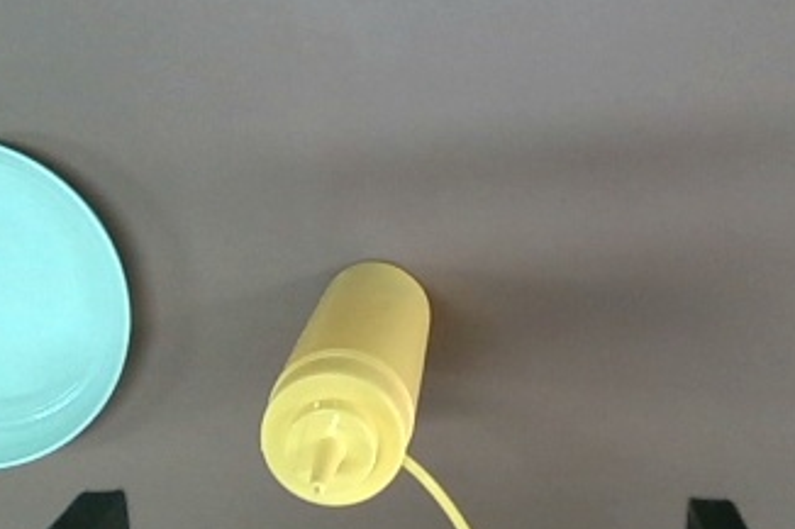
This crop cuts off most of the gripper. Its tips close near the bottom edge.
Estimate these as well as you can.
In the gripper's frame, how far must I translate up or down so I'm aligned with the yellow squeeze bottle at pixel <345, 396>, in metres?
0.058 metres down

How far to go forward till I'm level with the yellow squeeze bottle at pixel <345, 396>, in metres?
0.221 metres

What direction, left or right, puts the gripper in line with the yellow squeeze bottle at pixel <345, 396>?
left

